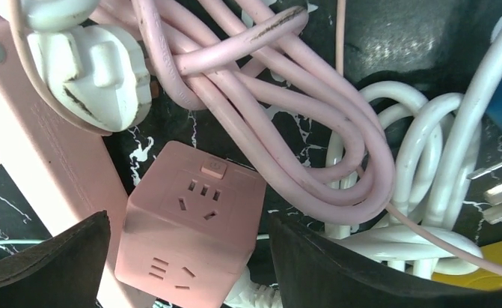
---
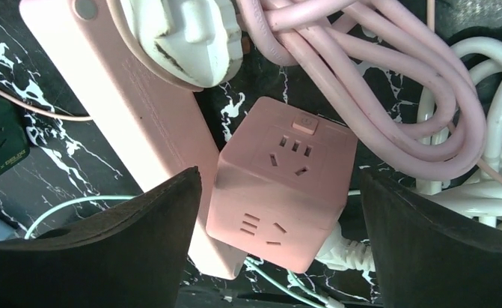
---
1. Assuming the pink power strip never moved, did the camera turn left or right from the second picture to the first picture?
Right.
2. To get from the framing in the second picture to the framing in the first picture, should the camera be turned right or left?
Right.
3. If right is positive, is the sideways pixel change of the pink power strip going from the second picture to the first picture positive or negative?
Negative.
